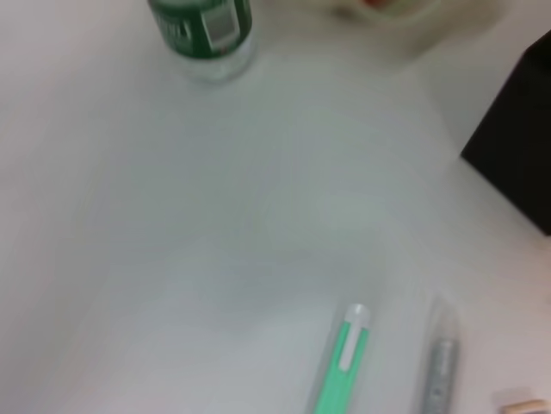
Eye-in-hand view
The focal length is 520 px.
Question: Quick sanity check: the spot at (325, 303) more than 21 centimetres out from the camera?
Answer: Yes

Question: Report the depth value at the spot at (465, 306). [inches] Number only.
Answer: 11.5

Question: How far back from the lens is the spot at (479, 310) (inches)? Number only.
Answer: 11.5

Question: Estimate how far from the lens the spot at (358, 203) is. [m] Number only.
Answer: 0.314

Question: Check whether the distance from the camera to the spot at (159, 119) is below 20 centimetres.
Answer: No

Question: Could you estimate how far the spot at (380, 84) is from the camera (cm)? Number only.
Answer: 33.8

